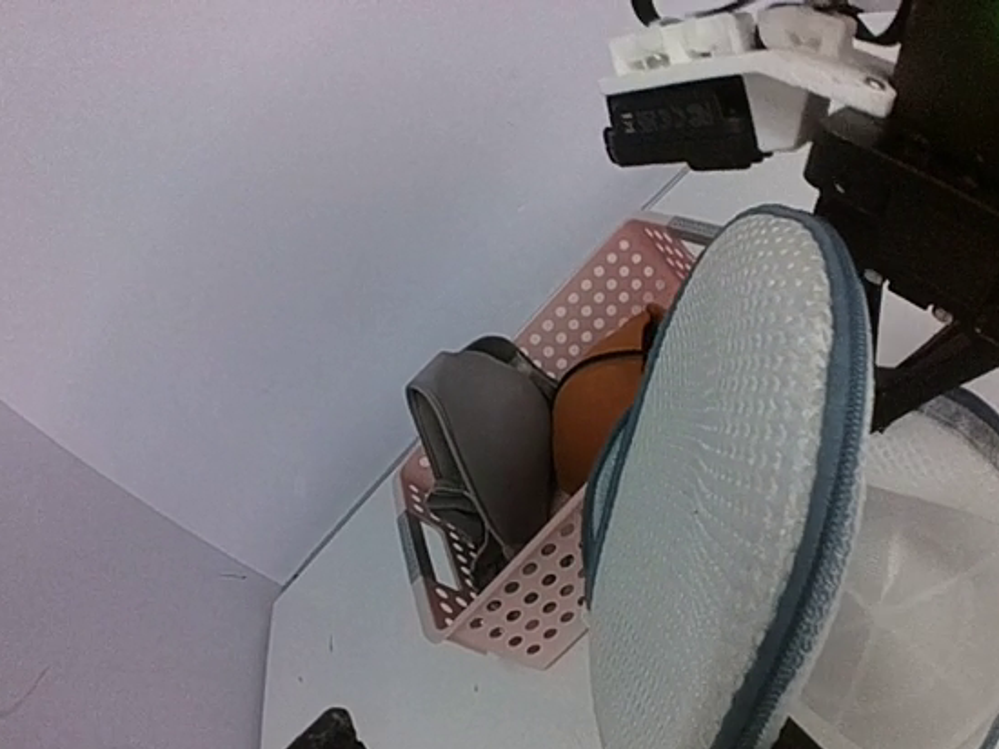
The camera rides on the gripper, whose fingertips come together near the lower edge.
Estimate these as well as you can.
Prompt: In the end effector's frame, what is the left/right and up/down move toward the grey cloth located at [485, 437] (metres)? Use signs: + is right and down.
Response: [-0.045, 0.084]

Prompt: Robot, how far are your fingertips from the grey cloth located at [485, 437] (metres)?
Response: 0.299

